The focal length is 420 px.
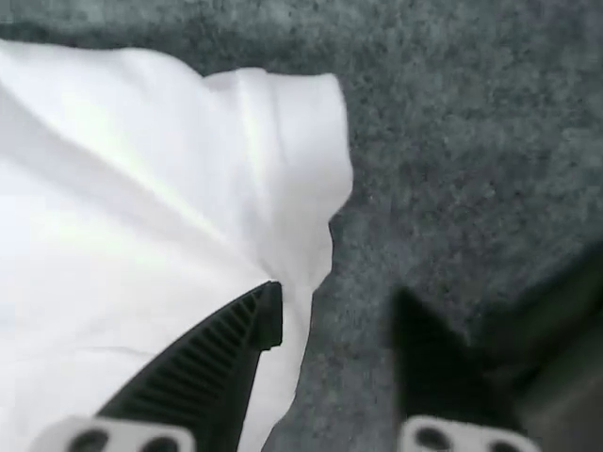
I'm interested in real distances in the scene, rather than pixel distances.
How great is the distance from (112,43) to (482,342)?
171mm

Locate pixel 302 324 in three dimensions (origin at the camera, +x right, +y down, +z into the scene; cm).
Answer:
(-0.3, 3.8, 16.4)

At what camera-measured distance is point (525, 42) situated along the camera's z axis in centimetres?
13.5

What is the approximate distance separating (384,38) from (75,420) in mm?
127

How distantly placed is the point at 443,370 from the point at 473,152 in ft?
0.273

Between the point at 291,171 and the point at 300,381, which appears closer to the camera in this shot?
the point at 291,171

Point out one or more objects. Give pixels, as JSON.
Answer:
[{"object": "white shirt", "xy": [142, 217]}]

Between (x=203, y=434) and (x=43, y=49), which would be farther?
(x=43, y=49)

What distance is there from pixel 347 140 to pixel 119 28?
0.079m

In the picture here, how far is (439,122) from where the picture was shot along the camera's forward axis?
0.142m

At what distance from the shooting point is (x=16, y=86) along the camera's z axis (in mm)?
123

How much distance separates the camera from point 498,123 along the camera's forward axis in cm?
14.3

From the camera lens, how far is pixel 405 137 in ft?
0.471

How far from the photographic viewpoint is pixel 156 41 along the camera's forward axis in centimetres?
13.2

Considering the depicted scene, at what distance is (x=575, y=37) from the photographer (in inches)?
5.30

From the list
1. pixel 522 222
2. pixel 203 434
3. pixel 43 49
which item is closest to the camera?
pixel 203 434

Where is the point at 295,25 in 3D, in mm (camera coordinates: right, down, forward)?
(-5, -62, 131)

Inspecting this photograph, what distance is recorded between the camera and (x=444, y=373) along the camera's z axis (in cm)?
9.0
